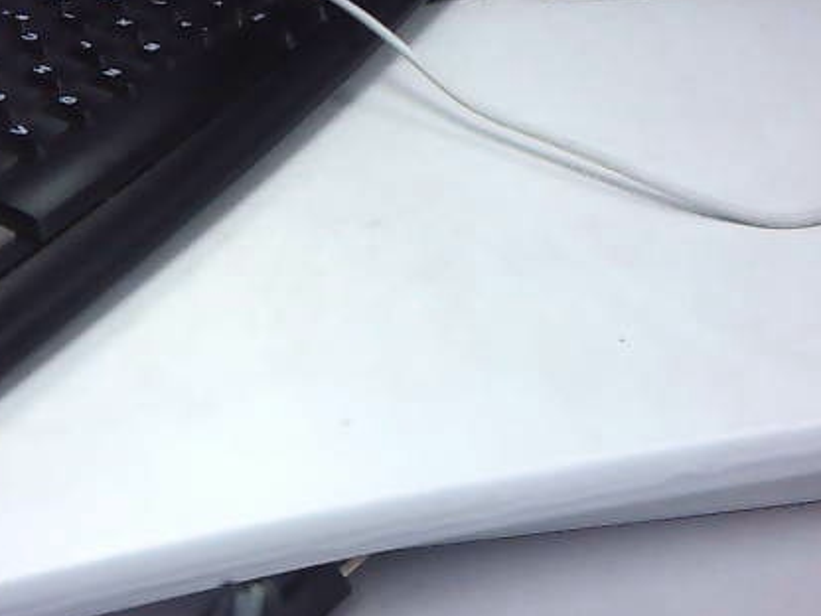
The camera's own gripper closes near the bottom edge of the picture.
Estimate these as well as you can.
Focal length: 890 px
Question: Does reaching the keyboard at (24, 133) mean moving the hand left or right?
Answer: left

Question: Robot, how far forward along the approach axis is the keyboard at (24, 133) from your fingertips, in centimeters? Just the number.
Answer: 15

